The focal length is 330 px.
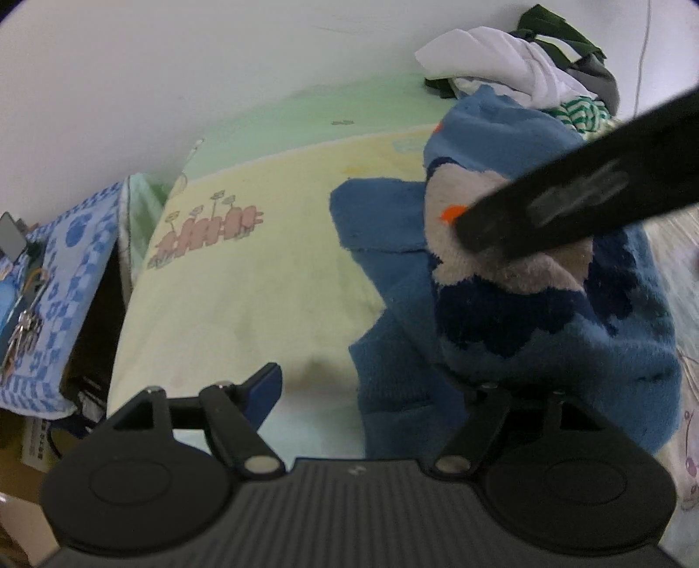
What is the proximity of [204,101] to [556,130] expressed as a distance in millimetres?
567

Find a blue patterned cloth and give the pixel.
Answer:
[74, 271]

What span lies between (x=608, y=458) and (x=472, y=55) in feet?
1.657

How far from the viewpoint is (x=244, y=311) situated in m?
0.237

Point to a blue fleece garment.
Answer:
(502,331)

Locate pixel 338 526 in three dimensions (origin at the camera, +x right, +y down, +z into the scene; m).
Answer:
(-0.003, 0.040, 0.044)

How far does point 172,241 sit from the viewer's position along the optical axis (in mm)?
304

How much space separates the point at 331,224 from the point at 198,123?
1.459ft

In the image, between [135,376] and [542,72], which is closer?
[135,376]

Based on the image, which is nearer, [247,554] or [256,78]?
[247,554]

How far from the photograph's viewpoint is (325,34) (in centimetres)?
44.0

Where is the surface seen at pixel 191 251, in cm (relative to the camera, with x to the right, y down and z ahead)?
(-16.5, -3.7, 29.0)

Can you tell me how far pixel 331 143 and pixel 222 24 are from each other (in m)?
0.329

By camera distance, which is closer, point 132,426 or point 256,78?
point 132,426

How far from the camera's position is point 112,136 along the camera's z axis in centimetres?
45.8

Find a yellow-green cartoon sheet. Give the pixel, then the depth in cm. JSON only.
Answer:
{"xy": [245, 279], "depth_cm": 25.7}

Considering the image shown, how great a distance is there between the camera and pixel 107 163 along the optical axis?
0.496m

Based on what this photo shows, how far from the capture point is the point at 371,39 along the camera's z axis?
46.0cm

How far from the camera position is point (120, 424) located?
0.227 feet

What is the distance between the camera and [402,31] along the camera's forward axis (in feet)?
1.486
